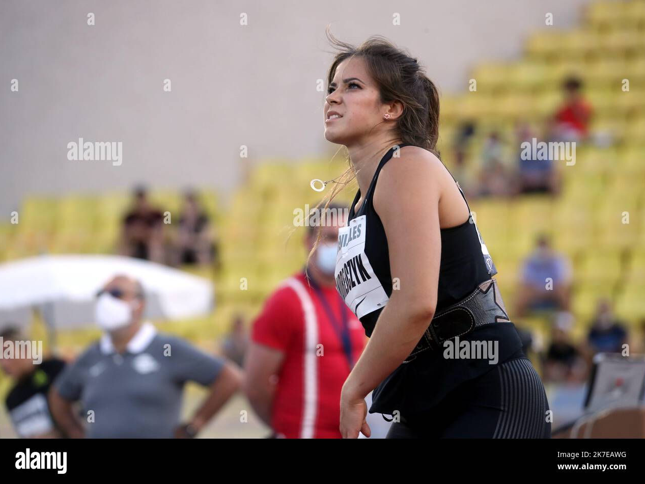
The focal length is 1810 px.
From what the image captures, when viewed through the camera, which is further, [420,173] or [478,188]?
[478,188]

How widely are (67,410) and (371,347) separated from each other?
20.2 ft

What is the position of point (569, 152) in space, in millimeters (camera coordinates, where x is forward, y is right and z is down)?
(22737, 3101, -1126)

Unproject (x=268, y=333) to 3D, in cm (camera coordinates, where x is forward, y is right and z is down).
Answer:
(819, -25, 41)

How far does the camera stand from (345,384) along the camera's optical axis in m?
4.42

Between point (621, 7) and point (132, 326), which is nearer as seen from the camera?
point (132, 326)

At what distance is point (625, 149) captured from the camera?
76.5ft

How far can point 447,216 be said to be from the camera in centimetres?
439

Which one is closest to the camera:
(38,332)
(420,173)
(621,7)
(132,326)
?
(420,173)

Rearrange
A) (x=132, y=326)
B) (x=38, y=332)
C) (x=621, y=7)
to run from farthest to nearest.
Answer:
(x=621, y=7) > (x=38, y=332) > (x=132, y=326)

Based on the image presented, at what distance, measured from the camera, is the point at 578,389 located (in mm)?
14197

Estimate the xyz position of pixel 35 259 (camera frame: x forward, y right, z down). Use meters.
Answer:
(15.27, -2.41, 0.14)

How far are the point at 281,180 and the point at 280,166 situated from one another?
23.2 inches

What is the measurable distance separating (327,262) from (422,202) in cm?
426

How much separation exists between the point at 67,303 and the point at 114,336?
564cm

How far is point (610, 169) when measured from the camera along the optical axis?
2232cm

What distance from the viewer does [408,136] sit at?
4.80 metres

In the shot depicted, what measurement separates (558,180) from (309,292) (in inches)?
568

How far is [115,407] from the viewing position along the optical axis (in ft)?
30.5

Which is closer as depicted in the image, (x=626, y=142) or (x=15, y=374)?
(x=15, y=374)

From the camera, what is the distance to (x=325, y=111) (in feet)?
15.8

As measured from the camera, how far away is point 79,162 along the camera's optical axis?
92.5 ft
